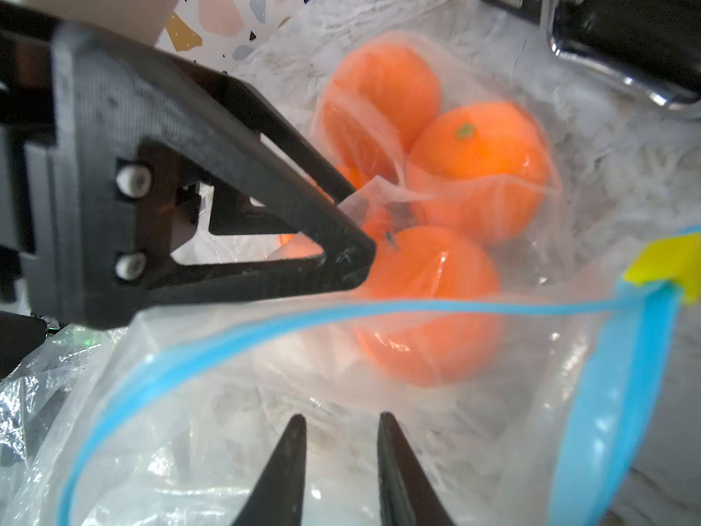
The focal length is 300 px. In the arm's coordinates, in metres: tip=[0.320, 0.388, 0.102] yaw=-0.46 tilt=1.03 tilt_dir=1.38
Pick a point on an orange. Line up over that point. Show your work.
Orange: pixel (481, 147)
Where the gripper would land: (402, 433)
Error right in the picture ≈ 0.066 m
Error up in the picture ≈ 0.124 m
Picture right, in the arm's axes = (cos(yaw), sin(yaw)) = (cos(-0.46), sin(-0.46)) = (0.896, -0.444)
Picture up, in the arm's axes = (-sin(yaw), cos(yaw)) = (0.444, 0.896)
Move = error right * picture right + error up * picture up = 0.066 * (0.896, -0.444) + 0.124 * (0.444, 0.896) = (0.114, 0.082) m
Goal = tip + move = (0.320, 0.388) + (0.114, 0.082) = (0.434, 0.470) m
Length of the move = sqrt(0.114^2 + 0.082^2) = 0.140 m
Lined up to begin with (within 0.02 m)? 0.140 >= 0.02, so no
